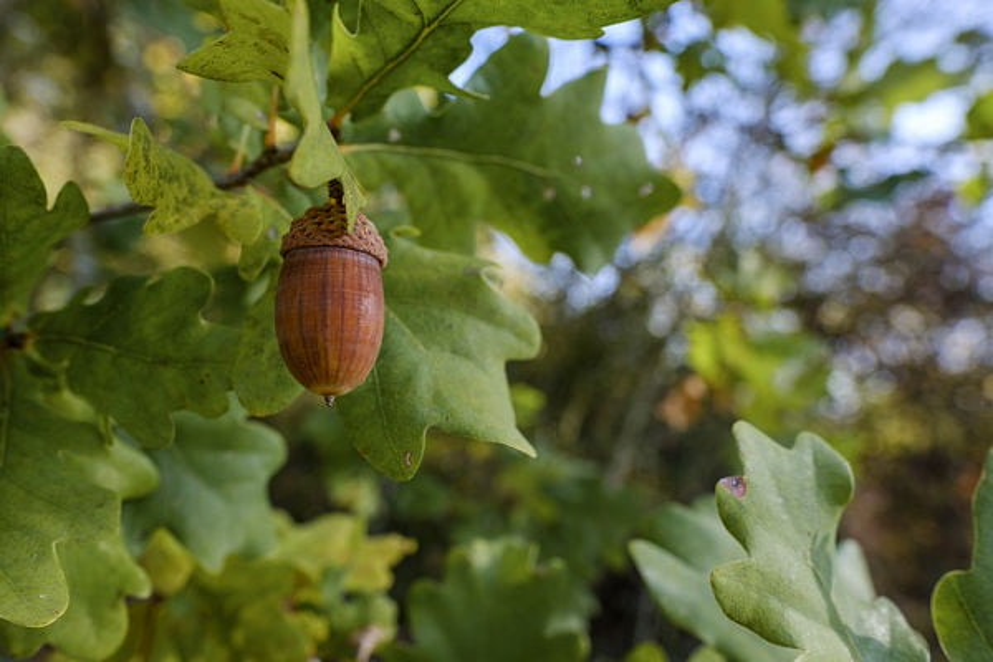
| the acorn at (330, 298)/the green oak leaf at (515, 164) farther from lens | green oak leaf |
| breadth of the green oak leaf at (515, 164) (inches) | 1.5 |
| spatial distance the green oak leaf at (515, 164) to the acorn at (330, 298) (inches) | 2.8 |
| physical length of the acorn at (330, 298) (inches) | 1.2 |
